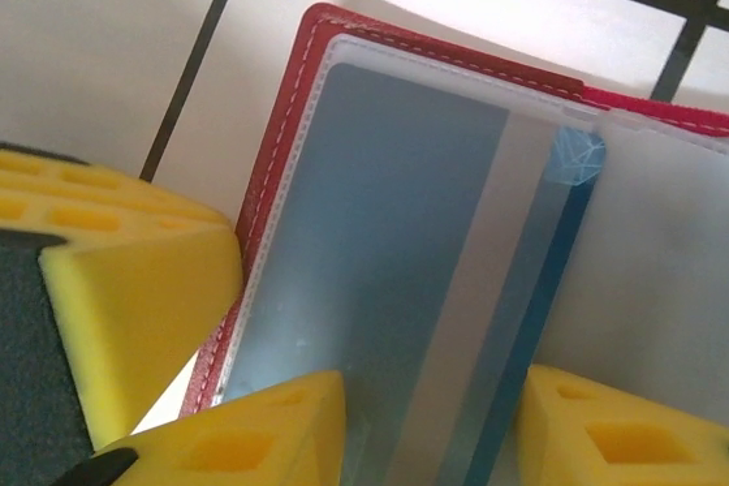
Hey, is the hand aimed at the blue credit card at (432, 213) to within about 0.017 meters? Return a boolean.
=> false
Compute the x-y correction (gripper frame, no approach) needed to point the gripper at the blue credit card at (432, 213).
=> right 0.001 meters, then up 0.028 meters
